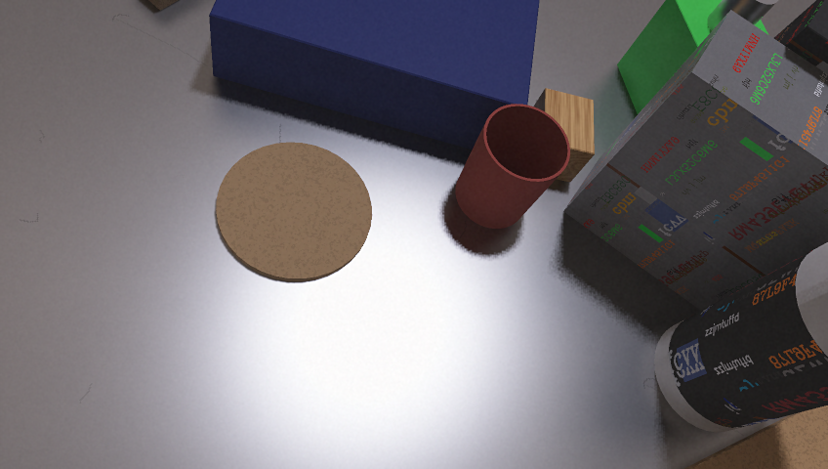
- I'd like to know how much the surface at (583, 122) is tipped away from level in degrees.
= 0
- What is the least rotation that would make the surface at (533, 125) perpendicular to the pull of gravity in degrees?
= 88
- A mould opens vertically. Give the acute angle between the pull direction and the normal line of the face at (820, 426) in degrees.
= 0
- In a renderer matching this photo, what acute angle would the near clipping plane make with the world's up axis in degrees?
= 61
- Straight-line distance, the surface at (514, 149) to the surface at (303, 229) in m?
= 0.137
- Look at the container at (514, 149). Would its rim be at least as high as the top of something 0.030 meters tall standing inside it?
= Yes.
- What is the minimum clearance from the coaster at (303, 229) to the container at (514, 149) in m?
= 0.055
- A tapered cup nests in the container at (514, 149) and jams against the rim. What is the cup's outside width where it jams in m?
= 0.047
